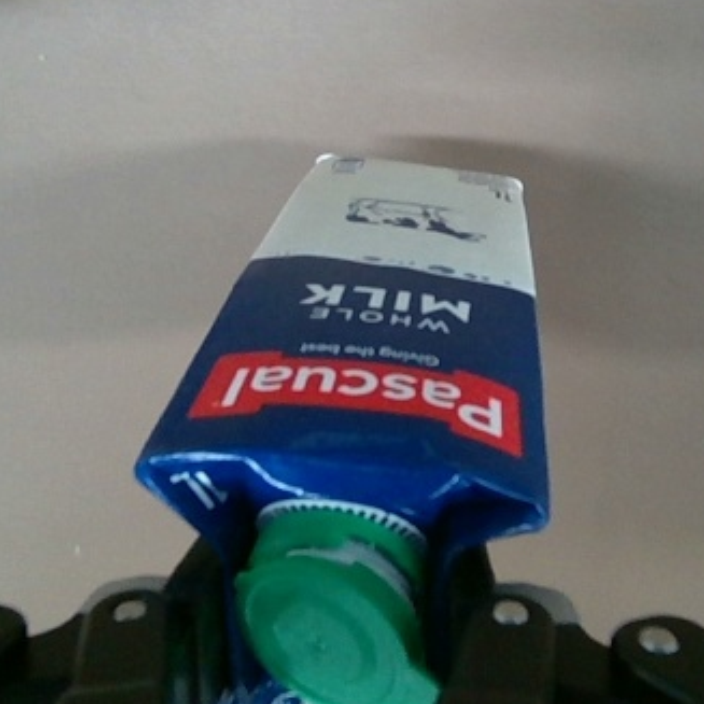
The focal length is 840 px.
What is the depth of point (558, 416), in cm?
41.6
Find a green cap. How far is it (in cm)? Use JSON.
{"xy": [336, 631], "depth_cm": 12.4}
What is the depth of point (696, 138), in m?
0.368
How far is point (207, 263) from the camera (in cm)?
40.0
